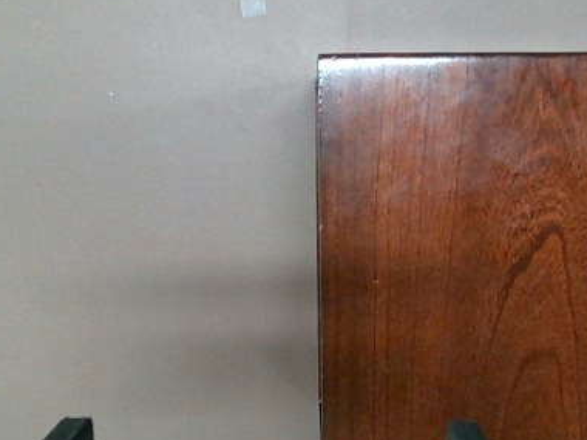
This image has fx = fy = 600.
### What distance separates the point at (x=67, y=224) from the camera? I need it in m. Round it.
0.62 metres

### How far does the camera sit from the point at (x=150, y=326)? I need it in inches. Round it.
25 inches

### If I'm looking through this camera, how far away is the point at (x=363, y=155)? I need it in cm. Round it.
39 centimetres

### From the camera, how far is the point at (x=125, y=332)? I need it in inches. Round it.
25 inches

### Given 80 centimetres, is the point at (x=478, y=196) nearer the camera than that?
yes

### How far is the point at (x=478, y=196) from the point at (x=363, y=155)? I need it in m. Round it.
0.08 metres

